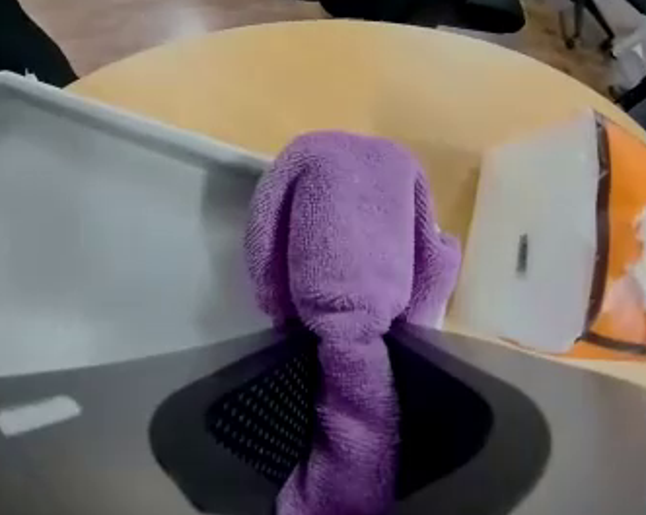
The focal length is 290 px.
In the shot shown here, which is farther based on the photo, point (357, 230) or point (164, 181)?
point (164, 181)

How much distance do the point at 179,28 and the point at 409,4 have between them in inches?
34.66

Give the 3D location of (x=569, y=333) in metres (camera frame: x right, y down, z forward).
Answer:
(0.083, 0.031, 0.083)

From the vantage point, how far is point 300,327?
0.11 meters

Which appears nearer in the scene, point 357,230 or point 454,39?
point 357,230

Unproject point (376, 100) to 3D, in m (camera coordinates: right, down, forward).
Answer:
(0.029, -0.088, 0.145)

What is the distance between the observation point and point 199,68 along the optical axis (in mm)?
137

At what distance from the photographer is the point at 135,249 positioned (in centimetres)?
12.7

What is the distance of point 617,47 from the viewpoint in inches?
34.93

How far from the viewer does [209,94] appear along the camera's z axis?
13.8 cm

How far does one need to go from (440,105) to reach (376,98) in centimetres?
4.0

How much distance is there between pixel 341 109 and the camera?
0.14 meters

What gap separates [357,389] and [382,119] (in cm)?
13.1

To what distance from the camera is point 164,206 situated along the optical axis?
12.6 centimetres

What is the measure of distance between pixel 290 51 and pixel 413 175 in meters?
0.11

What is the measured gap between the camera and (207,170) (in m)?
0.12

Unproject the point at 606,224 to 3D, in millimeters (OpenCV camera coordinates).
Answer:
(97, -6, 74)

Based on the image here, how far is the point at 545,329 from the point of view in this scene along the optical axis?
0.302 feet

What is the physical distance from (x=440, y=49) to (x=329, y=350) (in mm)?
184

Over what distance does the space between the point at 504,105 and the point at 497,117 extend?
0.042ft

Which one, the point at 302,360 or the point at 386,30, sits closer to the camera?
the point at 302,360
